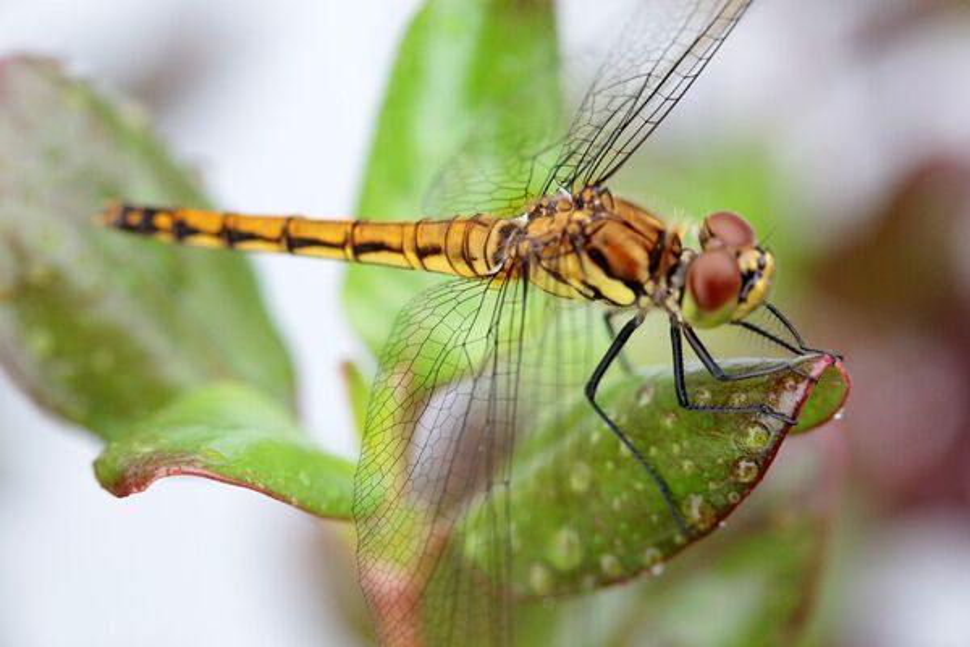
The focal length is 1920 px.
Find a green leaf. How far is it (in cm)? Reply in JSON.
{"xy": [624, 486], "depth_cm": 10.4}
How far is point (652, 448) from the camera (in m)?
0.103
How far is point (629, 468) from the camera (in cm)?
10.4
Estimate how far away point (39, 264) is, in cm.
11.9
